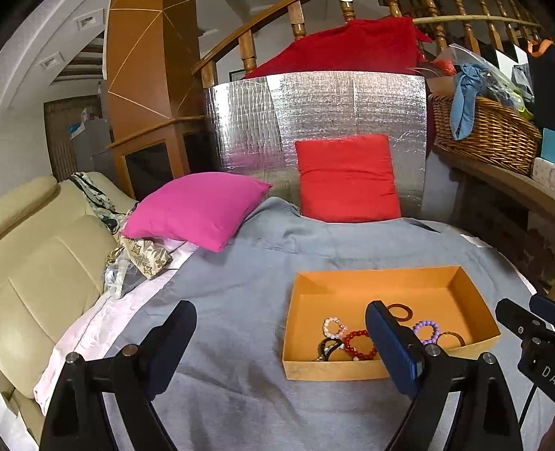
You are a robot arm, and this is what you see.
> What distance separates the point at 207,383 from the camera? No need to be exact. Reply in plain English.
It's 286 millimetres away.
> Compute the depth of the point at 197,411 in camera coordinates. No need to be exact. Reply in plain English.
Roughly 237 millimetres.
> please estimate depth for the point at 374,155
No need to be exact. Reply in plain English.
It's about 847 millimetres away.
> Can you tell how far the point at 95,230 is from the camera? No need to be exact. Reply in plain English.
Looks like 627 millimetres.
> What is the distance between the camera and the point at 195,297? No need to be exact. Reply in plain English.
The camera is 480 millimetres from the point at 195,297.
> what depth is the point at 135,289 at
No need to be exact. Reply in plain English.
It's 559 millimetres away.
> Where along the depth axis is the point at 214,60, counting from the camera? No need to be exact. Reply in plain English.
892 millimetres or so.
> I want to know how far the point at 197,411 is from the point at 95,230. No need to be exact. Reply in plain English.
About 717 millimetres, straight-line.
